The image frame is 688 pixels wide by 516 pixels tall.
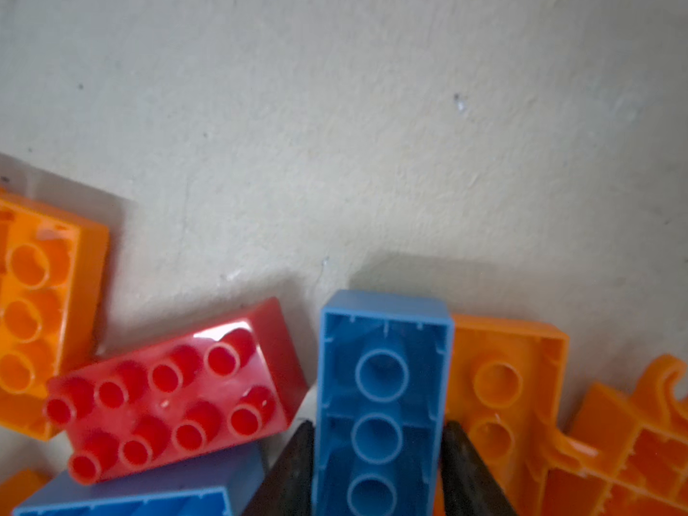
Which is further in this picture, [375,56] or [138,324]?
[138,324]

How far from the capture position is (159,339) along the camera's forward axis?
0.115m

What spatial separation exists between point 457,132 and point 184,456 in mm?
116

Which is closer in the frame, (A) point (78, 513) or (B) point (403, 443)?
(B) point (403, 443)

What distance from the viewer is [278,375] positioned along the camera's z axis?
0.308 ft

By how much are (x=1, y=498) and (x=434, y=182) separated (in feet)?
0.551

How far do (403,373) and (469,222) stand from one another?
0.147 feet

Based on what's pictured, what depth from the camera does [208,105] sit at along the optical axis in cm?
10.2

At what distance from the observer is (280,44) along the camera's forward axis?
0.315ft

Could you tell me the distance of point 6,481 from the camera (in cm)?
12.2

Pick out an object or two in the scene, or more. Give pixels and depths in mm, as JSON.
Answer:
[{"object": "upturned blue lego", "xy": [381, 403], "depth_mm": 83}, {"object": "red lego", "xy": [174, 393], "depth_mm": 92}]

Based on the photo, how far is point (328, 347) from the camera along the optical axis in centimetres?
8.1

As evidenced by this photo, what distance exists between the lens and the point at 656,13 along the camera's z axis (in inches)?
3.07

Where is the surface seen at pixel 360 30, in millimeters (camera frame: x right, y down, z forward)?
(5, -59, 92)

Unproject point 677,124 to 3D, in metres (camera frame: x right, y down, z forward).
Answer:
(0.091, -0.034, 0.080)

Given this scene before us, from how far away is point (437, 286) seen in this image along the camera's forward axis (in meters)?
0.097

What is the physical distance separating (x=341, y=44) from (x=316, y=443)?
10.1 cm
